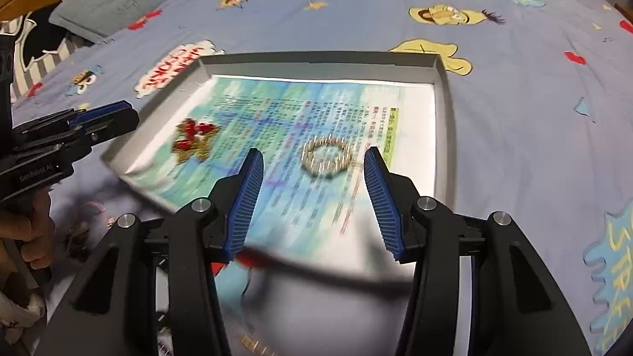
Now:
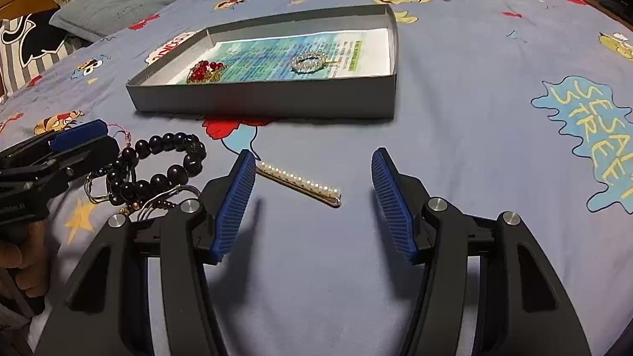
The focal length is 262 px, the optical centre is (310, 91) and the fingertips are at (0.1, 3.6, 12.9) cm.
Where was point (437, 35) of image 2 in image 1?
[498, 103]
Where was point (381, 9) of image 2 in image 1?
[427, 62]
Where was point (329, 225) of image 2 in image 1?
out of view
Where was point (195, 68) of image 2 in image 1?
[182, 127]
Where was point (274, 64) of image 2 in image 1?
[278, 140]
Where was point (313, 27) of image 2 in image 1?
[333, 73]
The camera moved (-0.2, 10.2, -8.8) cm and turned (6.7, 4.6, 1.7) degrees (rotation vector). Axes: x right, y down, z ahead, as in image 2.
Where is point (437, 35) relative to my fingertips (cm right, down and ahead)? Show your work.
Match in image 1: (498, 103)
Lens distortion: too large to triangulate
Depth by eye ≈ 29.7 cm
Right of the camera ≈ 16.0 cm
Down from the camera ≈ -7.2 cm
From the fingertips = (right, down, depth) − fingertips = (16.0, -7.2, 29.7) − (0.1, 3.6, 12.9) = (15.9, -10.8, 16.8) cm
Would the fingertips close on that exact spot? no
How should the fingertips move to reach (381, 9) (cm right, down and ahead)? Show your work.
Match in image 1: (427, 62)
Lens distortion: small
Without the rotation = (427, 62) rotated by (-6.7, -4.6, -1.7) degrees = (401, 90)
Disparity in y = 90 − 9 = 81 px
Pixels from centre = 90 − 91 = -1 px
Depth = (focal length × move down − pixels from centre × move ahead) / disparity = (262 × 10.2 − (-1) × (-8.8)) / 81 = (2672.4 − 8.8) / 81 = 2663.6 / 81 = 32.9 cm
Right of the camera ≈ 9.5 cm
Down from the camera ≈ -10.9 cm
From the fingertips = (right, down, depth) − fingertips = (9.5, -10.9, 32.9) − (0.1, 3.6, 12.9) = (9.4, -14.5, 20.0) cm
Would the fingertips close on that exact spot? no
